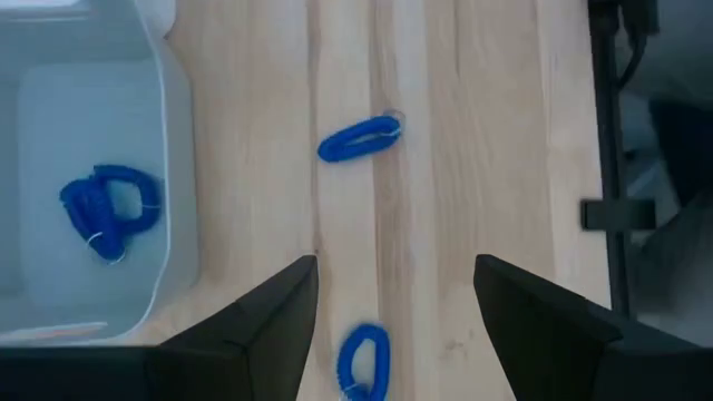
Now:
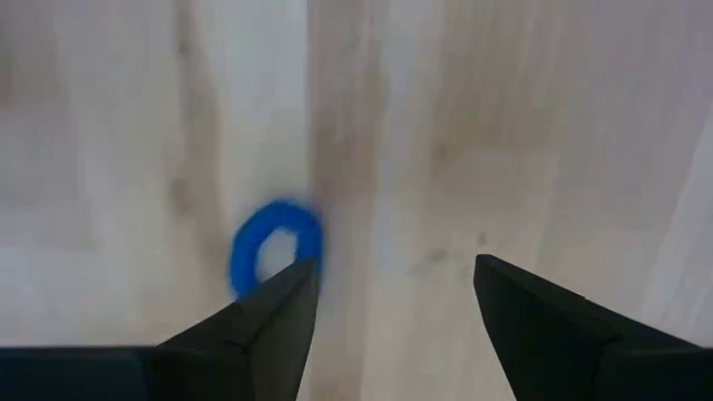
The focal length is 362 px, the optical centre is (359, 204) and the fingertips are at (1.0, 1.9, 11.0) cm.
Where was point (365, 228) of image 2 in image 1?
[411, 334]
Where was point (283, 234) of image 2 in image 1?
[368, 343]
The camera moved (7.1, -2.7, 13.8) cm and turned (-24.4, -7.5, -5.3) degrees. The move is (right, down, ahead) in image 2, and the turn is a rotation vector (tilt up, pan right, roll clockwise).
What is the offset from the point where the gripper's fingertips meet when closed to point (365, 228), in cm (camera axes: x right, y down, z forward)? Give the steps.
In image 1: (411, 334)
Lens distortion: small
Without the rotation = (411, 334) rotated by (24.4, 7.5, 5.3) degrees = (452, 182)
Disparity in x = 452 - 365 = 87 px
Pixels from centre = 452 - 359 = 93 px
Depth = (focal length * move right - pixels from centre * move ahead) / disparity = (362 * 7.1 - 93 * 13.8) / 87 = (2570.2 - 1283.4) / 87 = 1286.8 / 87 = 14.8 cm
Right of the camera = (x - centre x) * depth / focal length = (365 - 359) * 14.8 / 362 = 0.2 cm
Down from the camera = (y - centre y) * depth / focal length = (228 - 204) * 14.8 / 362 = 1.0 cm
From the fingertips = (right, down, depth) - fingertips = (0.2, 1.0, 14.8) - (1.0, 1.9, 11.0) = (-0.8, -0.9, 3.8) cm
Between the fingers? no
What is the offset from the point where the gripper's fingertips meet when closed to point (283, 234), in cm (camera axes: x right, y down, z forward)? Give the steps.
In image 1: (368, 343)
Lens distortion: small
Without the rotation = (368, 343) rotated by (24.4, 7.5, 5.3) degrees = (409, 185)
Disparity in x = 409 - 283 = 126 px
Pixels from centre = 409 - 359 = 50 px
Depth = (focal length * move right - pixels from centre * move ahead) / disparity = (362 * 7.1 - 50 * 13.8) / 126 = (2570.2 - 690) / 126 = 1880.2 / 126 = 14.9 cm
Right of the camera = (x - centre x) * depth / focal length = (283 - 359) * 14.9 / 362 = -3.1 cm
Down from the camera = (y - centre y) * depth / focal length = (234 - 204) * 14.9 / 362 = 1.2 cm
From the fingertips = (right, down, depth) - fingertips = (-3.1, 1.2, 14.9) - (1.0, 1.9, 11.0) = (-4.1, -0.7, 3.9) cm
Between the fingers? no
